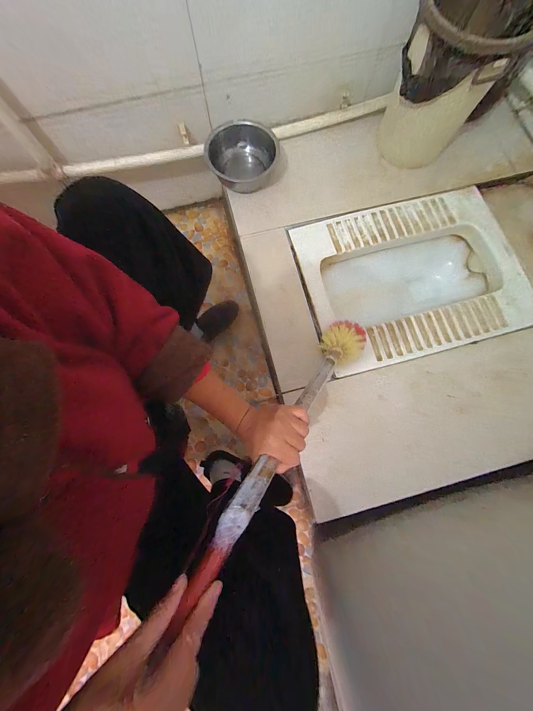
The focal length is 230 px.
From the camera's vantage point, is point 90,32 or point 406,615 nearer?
point 406,615

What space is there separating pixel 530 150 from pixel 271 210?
30.59 inches

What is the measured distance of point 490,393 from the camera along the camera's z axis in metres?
0.519

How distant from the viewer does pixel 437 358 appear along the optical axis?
532mm

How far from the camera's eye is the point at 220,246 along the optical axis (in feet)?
2.667

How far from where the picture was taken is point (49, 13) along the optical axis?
16.04 inches

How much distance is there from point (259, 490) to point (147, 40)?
838 mm

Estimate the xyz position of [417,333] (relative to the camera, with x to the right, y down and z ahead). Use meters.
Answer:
(0.359, -0.053, 0.543)

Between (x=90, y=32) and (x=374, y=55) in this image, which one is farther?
(x=374, y=55)

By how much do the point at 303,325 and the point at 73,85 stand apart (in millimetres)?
724

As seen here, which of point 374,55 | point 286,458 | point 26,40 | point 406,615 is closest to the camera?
point 286,458

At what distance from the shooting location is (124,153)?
2.018 ft

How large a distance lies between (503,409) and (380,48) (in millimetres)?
902

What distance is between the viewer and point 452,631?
1.075ft

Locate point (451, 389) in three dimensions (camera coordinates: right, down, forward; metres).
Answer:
(0.420, 0.077, 0.518)

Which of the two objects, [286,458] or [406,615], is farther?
[406,615]

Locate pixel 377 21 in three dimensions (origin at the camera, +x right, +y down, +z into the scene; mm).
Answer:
(257, -770, 527)

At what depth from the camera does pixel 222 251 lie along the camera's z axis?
2.662ft

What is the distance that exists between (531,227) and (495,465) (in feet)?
2.260

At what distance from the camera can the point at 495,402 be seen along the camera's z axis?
20.28 inches

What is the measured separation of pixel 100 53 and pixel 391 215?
72.7 cm

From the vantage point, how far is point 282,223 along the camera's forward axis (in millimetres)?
600

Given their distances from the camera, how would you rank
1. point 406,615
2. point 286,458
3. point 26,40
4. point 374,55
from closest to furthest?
point 286,458 → point 406,615 → point 26,40 → point 374,55
